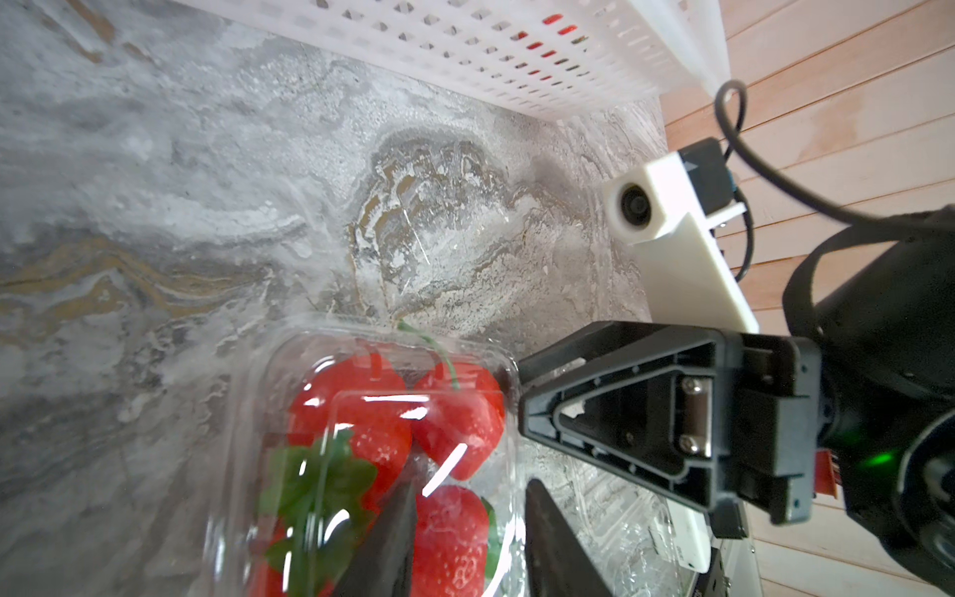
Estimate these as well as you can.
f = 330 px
Left or right of the gripper: the packed container at x=363, y=409?
Answer:
left
What's the remaining forward stroke to the white basket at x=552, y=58 (meters)? Digits only.
Answer:
0.112
Relative to where the hand is now, is the white basket left or right?
Answer:
right
Find how much the packed container at x=363, y=409 is above or below the end effector axis, per the wrist camera. In meters, please.
Answer:
0.015 up
Would the packed container at x=363, y=409 remain out ahead of the end effector after it moves 0.04 meters forward? Answer yes or no.
Answer:
no
How much up or down, in gripper terms, separates the jaws' aim from the white basket (meters)?
Answer:
0.112 up
